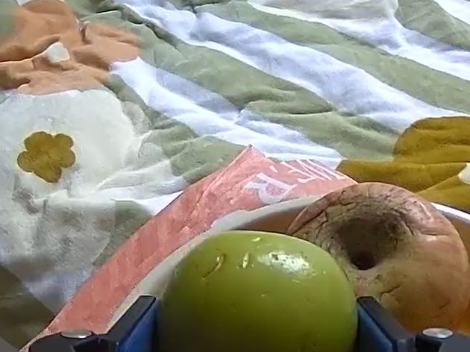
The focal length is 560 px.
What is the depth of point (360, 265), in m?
0.186
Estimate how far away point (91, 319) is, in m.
0.232
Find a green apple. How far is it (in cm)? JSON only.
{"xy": [259, 311], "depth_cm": 11.7}
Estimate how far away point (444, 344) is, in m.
0.095
